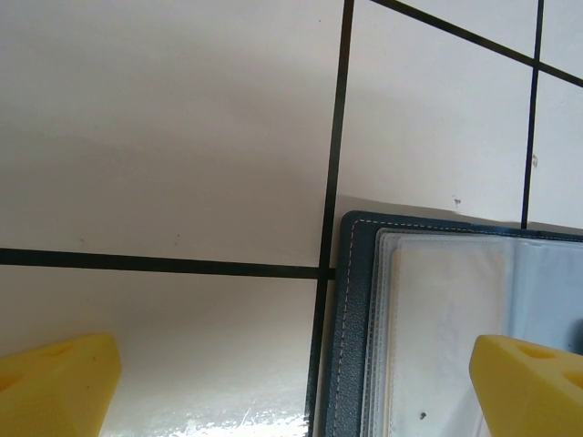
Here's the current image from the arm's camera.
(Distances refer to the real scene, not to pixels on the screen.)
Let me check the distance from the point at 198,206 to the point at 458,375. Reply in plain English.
approx 112 millimeters
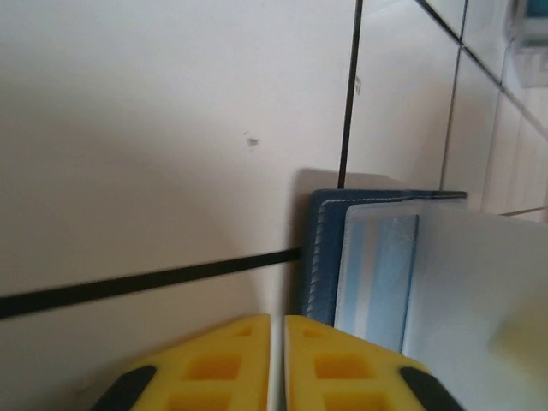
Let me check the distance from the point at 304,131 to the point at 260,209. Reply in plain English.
approx 27 millimeters
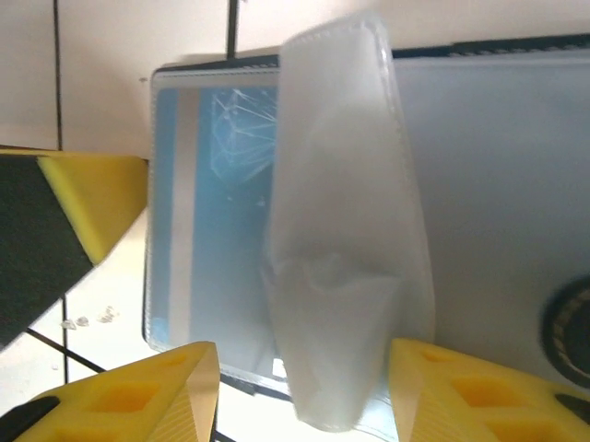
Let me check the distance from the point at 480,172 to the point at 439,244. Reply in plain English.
approx 19 millimeters
